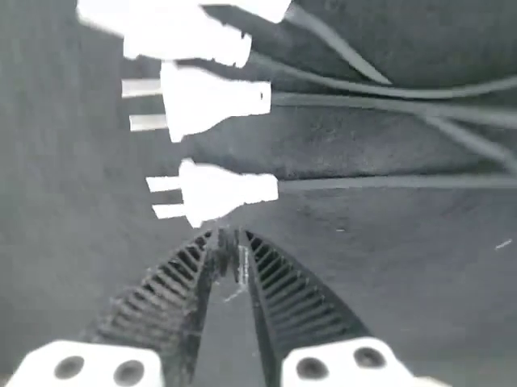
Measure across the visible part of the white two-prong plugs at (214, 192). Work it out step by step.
Physical span ≈ 2.6 cm
Edges: (204, 163), (223, 216)
Apparent span = √((223 − 204)² + (216 − 163)²) = 56 px
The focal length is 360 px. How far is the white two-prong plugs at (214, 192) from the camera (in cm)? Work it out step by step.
Distance = focal length × physical span / apparent span = 360 × 2.6 / 56 = 16.7 cm
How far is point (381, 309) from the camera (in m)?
0.203
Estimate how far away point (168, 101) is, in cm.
13.6
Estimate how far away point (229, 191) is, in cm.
15.6
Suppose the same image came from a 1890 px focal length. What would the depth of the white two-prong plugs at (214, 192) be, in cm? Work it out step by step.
Distance = focal length × physical span / apparent span = 1890 × 2.6 / 56 = 87.8 cm
